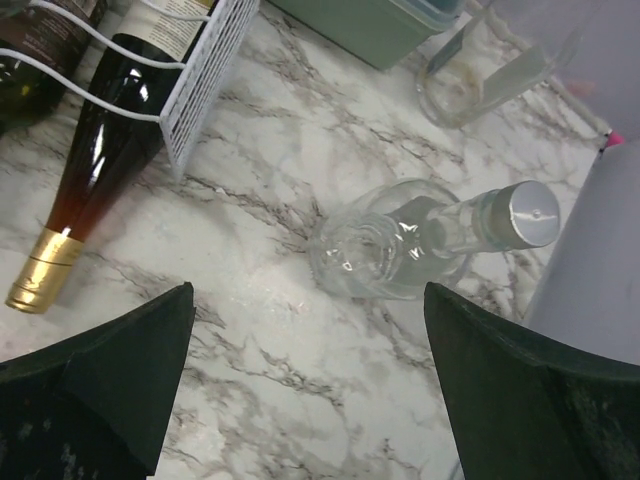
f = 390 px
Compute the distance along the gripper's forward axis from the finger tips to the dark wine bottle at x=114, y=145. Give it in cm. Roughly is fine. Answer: Close to 17 cm.
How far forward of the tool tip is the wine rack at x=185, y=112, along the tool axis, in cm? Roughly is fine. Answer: Looks like 16 cm.
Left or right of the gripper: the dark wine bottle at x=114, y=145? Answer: That's left.
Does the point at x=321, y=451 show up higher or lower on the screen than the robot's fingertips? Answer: In the picture, the point at x=321, y=451 appears lower than the robot's fingertips.
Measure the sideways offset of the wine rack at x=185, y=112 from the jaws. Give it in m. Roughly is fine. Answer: That's 0.09 m to the left.
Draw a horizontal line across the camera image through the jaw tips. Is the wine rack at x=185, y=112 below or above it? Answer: The wine rack at x=185, y=112 appears above the jaw tips in the camera image.
